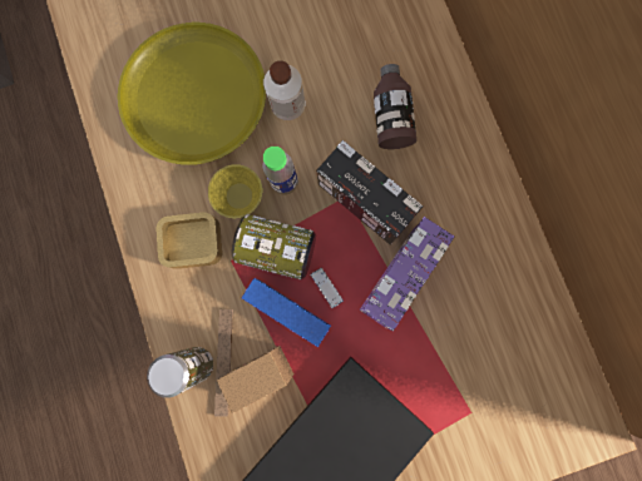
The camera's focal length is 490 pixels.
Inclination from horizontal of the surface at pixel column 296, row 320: 0 deg
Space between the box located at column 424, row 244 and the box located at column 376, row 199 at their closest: 1.0 centimetres
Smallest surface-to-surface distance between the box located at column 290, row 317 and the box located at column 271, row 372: 3.2 centimetres
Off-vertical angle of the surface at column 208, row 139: 90 deg
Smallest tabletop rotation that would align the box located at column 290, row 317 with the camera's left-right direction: 32 deg
